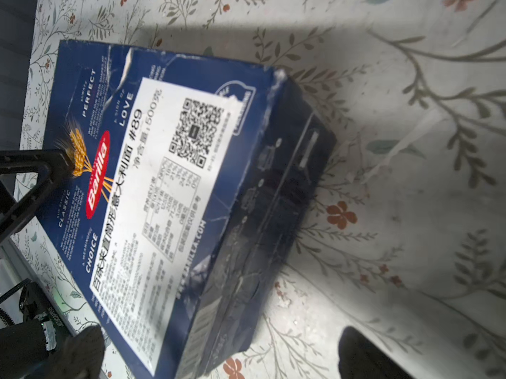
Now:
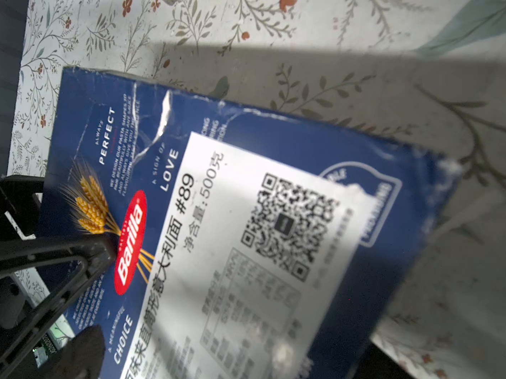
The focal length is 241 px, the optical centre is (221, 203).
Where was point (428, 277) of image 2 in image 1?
[383, 196]
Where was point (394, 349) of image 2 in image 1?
[356, 265]
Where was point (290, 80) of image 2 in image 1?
[265, 41]
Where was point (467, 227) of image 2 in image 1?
[413, 147]
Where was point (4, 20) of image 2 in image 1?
[15, 23]
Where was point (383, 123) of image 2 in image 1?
[342, 67]
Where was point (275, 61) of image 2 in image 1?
[251, 26]
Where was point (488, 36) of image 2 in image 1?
out of view
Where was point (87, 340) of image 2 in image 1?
on the gripper
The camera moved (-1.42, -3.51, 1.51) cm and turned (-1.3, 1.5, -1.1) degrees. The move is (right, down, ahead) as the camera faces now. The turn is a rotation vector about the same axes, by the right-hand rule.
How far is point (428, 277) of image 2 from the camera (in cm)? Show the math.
Match in image 1: (383, 196)
Lens distortion: small
With the camera's turn undone = (383, 196) rotated by (1.3, -1.5, 1.1) degrees = (374, 194)
Parallax in y = 194 - 277 = -83 px
Pixels from centre = 194 - 203 = -9 px
Depth = (focal length · move down - pixels from centre · move ahead) / parallax = (241 · (-3.51) - (-9) · 1.51) / (-83) = (-845.91 - (-13.59)) / (-83) = -832.32 / (-83) = 10.0 cm
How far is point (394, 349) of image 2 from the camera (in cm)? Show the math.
Match in image 1: (356, 265)
Lens distortion: small, but non-square pixels can throw off triangulation
Depth by eye ≈ 11.2 cm
